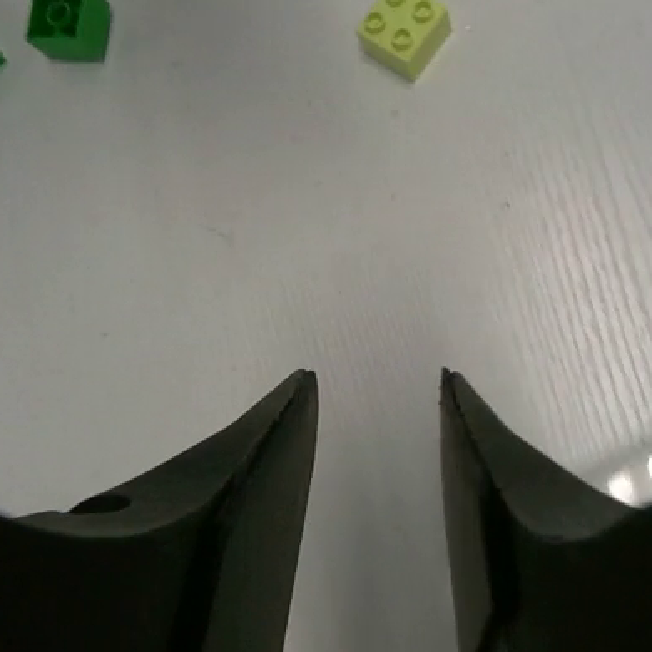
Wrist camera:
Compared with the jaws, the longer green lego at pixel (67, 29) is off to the left.
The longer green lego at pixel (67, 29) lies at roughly 33.6 centimeters from the camera.
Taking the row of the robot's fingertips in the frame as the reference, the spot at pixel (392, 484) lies below it.
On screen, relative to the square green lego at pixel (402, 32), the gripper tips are lower.
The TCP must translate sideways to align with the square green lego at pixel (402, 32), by 0.4 centimeters to the right.
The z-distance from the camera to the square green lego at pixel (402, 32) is 29.6 centimeters.
